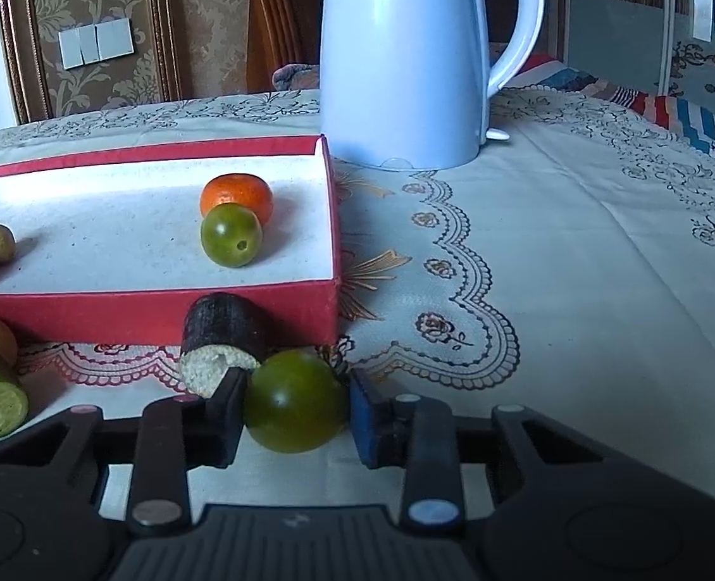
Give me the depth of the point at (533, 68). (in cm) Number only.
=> 151.5
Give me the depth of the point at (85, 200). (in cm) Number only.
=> 32.2
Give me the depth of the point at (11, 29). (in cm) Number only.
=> 65.9
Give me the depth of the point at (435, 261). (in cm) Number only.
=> 26.0
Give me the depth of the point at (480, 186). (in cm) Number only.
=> 34.5
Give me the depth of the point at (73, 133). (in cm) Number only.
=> 49.6
